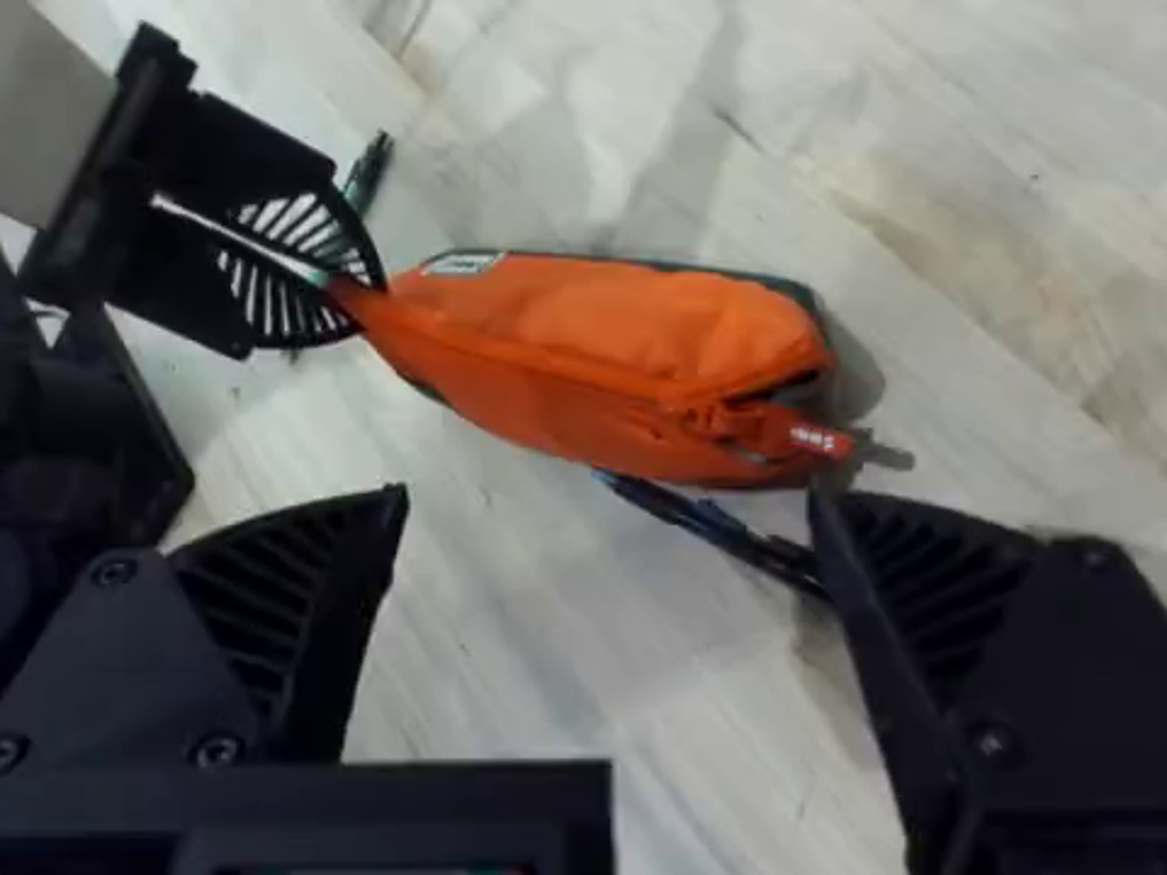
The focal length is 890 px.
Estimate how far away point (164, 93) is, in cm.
30.9
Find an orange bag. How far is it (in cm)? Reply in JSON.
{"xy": [626, 363], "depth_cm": 31.2}
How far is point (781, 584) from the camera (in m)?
0.364
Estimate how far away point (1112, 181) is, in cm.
31.0
